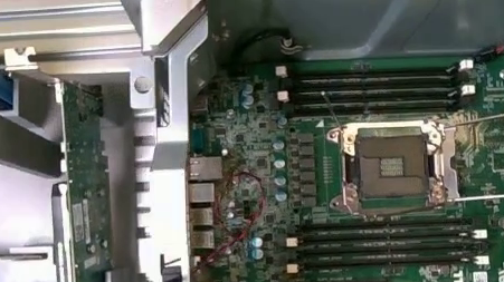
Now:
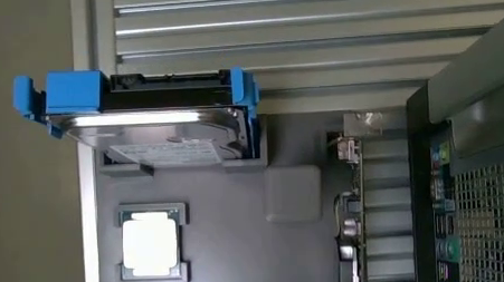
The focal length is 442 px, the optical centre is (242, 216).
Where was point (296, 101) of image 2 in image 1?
[79, 63]
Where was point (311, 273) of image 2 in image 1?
hidden
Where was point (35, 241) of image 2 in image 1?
out of view
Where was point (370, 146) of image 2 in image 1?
hidden
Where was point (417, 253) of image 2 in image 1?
hidden
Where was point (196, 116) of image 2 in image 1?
out of view
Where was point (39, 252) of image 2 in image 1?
out of view
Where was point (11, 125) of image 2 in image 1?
out of view
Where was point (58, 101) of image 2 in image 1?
out of view
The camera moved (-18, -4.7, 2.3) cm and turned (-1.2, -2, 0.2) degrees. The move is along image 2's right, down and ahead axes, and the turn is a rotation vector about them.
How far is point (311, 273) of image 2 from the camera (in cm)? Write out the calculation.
Same point in image 1: hidden, so can't triangulate
Estimated depth ≈ 35.3 cm
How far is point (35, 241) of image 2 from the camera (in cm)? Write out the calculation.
Same point in image 1: out of view, so can't triangulate
Estimated depth ≈ 122.1 cm
